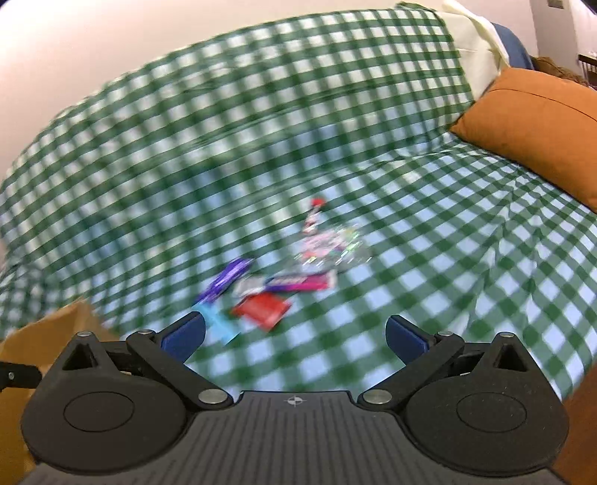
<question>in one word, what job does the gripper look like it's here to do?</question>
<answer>tidying</answer>
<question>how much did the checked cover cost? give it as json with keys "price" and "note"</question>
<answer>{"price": null, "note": "can't tell the price from a photo"}</answer>
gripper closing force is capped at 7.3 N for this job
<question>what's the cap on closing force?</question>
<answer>7.3 N</answer>
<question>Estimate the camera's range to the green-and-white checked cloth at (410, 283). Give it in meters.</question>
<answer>Around 0.381 meters.</answer>
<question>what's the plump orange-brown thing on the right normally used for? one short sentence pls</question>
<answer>it's a cushion, used for leaning or resting on.</answer>
